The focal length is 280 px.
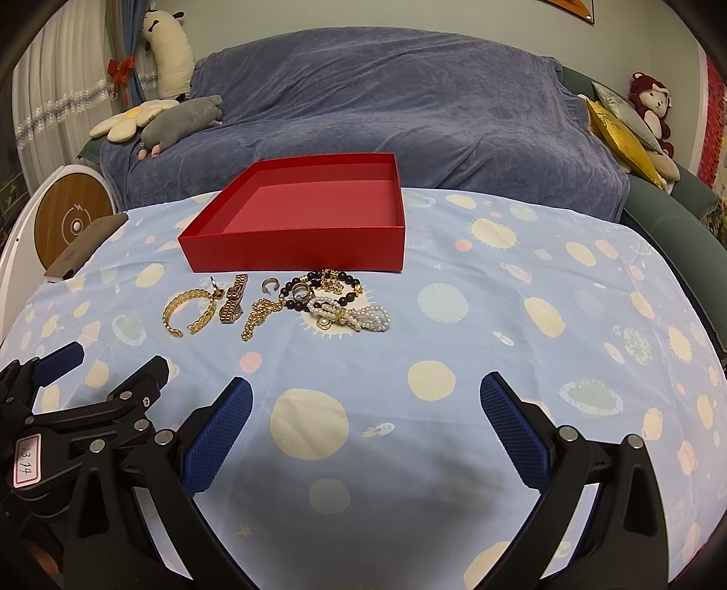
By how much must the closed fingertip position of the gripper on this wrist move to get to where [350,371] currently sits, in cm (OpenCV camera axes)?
(-1.1, 1.9, 6.8)

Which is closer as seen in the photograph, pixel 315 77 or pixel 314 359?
pixel 314 359

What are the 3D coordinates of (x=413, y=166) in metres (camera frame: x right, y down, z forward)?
(0.147, -0.381, 0.762)

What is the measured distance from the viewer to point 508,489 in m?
0.12

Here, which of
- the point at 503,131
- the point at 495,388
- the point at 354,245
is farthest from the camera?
the point at 503,131

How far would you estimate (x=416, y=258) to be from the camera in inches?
11.40

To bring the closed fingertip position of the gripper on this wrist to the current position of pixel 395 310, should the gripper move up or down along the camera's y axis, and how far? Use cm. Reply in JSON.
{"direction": "up", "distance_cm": 2.3}

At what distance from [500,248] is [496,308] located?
10.2cm

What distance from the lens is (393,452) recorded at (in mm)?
153

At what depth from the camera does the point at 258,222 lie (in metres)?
0.35

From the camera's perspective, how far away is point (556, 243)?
1.035ft

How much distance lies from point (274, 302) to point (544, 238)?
351 millimetres

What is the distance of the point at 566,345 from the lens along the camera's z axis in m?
0.20

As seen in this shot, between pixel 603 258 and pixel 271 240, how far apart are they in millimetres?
443

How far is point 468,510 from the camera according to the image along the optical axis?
120mm

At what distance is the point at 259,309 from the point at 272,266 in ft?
0.18

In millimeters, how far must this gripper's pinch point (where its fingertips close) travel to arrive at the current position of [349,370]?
72

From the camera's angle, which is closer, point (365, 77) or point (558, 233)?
point (558, 233)

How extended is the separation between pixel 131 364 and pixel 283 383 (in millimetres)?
162

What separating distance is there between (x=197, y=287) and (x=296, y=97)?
1.13 metres

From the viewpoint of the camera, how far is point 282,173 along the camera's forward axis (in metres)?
0.44

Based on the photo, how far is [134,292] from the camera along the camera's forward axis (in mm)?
260

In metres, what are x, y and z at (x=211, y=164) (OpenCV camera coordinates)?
(-0.533, -0.452, 0.796)

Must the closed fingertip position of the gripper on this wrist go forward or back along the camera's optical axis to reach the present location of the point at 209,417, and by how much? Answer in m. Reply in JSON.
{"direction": "back", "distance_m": 0.056}

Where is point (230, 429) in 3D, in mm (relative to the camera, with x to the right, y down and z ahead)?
(-48, 48, 84)

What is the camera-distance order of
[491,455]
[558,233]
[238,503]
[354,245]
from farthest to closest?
[558,233] → [354,245] → [491,455] → [238,503]

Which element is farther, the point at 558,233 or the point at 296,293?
the point at 558,233
